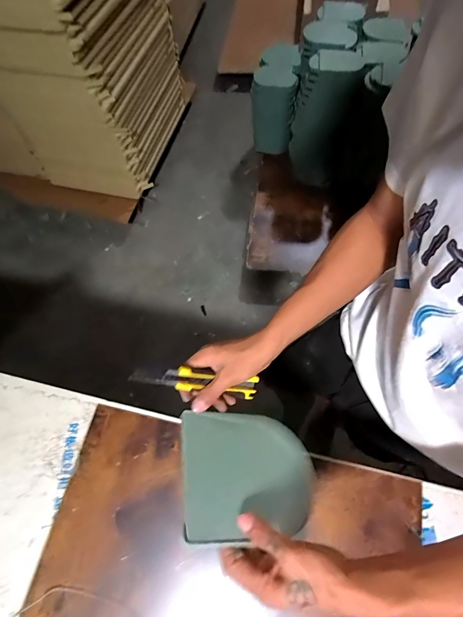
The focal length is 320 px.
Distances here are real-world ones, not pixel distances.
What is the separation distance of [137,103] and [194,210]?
2.032 ft

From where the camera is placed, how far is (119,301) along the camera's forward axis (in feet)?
4.895

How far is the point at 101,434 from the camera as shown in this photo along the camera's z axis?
582 mm

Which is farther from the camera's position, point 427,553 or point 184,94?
point 184,94

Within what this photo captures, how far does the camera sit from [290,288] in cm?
158.9

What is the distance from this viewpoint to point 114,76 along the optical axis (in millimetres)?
1465

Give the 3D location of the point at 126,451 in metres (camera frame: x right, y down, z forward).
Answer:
(-0.186, 0.253, 0.566)

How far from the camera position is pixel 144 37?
1699mm

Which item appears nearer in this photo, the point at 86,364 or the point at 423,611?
the point at 423,611

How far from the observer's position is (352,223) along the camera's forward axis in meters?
0.424

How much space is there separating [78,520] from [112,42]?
1858mm

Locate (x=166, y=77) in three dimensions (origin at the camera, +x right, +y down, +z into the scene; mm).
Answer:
(-407, -1453, 2011)

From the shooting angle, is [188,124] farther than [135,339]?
Yes

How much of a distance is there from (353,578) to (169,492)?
0.328m

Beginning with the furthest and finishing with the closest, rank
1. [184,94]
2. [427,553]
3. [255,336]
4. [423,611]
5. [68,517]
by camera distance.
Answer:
[184,94] > [68,517] > [255,336] > [427,553] > [423,611]

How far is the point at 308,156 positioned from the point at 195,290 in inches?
34.39

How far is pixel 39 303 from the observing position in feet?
5.505

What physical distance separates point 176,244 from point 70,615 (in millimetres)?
1584

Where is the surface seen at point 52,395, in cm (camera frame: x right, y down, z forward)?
(-34.2, 16.6, 61.2)

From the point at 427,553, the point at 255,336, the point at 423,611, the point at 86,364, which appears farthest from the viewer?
the point at 86,364

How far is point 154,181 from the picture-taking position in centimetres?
191.7

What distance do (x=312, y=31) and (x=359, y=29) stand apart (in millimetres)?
228

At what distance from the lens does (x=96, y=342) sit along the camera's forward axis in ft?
4.713
